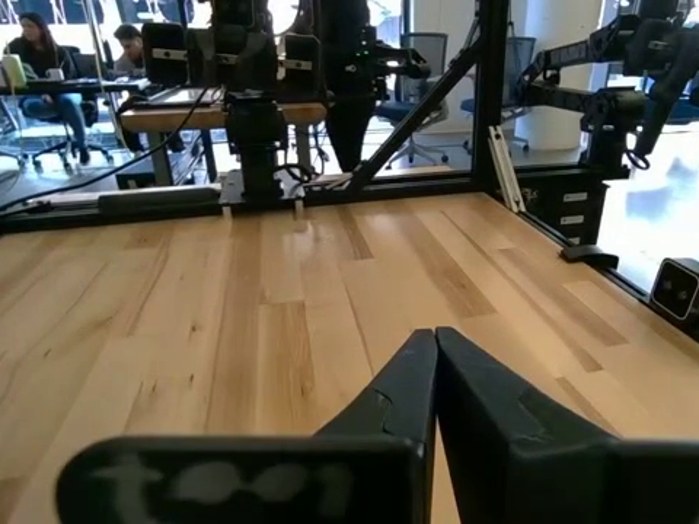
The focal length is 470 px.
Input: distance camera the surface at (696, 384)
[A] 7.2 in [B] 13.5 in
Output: B
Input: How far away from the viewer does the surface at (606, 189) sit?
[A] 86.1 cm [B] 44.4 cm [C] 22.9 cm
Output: A
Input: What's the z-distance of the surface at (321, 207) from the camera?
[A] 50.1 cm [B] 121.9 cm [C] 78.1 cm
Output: C
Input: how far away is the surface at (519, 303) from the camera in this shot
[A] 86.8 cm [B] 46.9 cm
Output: B
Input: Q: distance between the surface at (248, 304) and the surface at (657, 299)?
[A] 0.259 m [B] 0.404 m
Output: B
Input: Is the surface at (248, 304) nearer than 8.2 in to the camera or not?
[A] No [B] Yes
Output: A
